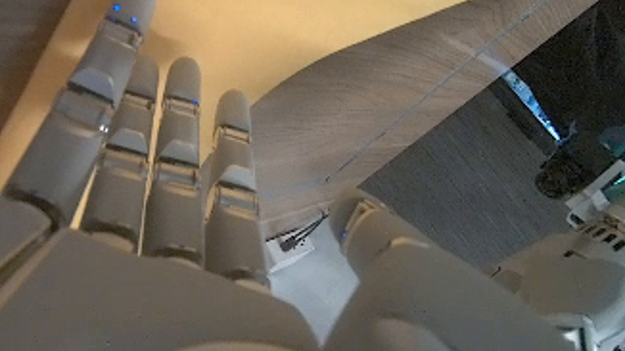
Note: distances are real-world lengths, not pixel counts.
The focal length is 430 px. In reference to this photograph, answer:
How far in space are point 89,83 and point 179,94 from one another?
0.144ft

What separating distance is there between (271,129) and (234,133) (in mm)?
203

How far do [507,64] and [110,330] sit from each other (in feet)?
2.360

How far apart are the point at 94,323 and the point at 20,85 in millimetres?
137

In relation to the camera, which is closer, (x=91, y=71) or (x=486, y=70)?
(x=91, y=71)

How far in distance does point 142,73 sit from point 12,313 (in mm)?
101

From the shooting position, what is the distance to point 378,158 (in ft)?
2.364

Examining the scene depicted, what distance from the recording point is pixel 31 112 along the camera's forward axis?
0.504 feet

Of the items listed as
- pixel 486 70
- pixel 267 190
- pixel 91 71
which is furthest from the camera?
pixel 486 70

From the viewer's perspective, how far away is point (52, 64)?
0.145 metres

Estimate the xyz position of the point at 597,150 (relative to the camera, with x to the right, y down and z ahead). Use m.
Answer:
(0.164, -0.015, 0.305)

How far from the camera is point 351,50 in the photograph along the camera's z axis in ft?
1.061

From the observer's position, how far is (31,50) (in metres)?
0.140

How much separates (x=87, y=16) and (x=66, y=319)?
0.119 meters

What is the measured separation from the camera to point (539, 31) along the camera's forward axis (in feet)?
2.101

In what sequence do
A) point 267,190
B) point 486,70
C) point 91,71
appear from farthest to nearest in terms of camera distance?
point 486,70 > point 267,190 > point 91,71

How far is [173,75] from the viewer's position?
15.1 cm

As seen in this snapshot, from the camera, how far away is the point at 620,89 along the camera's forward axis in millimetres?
1189

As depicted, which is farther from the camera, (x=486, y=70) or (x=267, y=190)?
(x=486, y=70)

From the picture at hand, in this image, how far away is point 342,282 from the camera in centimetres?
87.0

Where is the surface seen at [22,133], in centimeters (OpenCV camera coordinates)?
(-12.3, -1.6, 15.8)

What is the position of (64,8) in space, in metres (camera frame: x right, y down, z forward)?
(-0.089, -0.056, 0.136)
